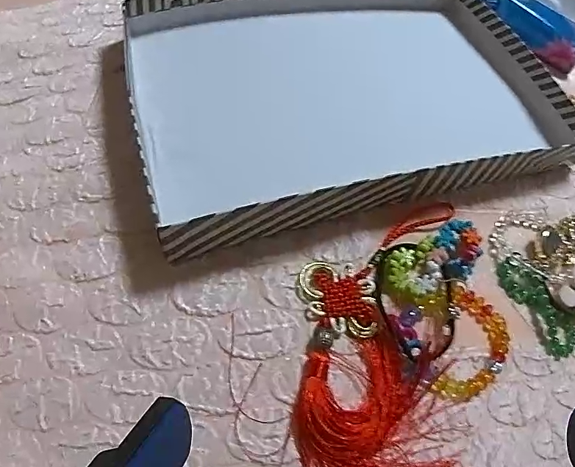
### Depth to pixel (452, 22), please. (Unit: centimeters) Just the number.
41.0

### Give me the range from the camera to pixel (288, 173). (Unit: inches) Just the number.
11.2

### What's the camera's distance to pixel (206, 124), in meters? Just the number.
0.298

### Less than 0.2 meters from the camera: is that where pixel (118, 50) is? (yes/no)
No.

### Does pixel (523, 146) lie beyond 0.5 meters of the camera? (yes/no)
No.

